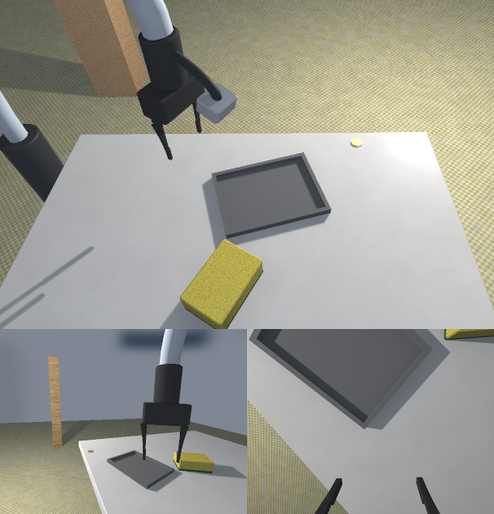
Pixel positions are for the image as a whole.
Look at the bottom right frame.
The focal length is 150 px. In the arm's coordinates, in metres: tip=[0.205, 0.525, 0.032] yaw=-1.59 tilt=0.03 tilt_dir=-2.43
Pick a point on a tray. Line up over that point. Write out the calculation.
Tray: pixel (340, 343)
Spot straight below the gripper: (380, 441)
Offset right in the picture ~ -0.049 m
Offset up in the picture ~ 0.145 m
Picture right, in the arm's axes = (cos(yaw), sin(yaw)) = (cos(-1.59), sin(-1.59)) = (-0.019, -1.000)
Picture up, in the arm's axes = (-sin(yaw), cos(yaw)) = (1.000, -0.019)
Move = offset right * picture right + offset up * picture up = -0.049 * (-0.019, -1.000) + 0.145 * (1.000, -0.019) = (0.146, 0.046) m
New position = tip + move = (0.205, 0.525) + (0.146, 0.046) = (0.351, 0.571) m
Length of the move = sqrt(0.146**2 + 0.046**2) = 0.153 m
Lined up to begin with (within 0.02 m)? 0.153 >= 0.02, so no
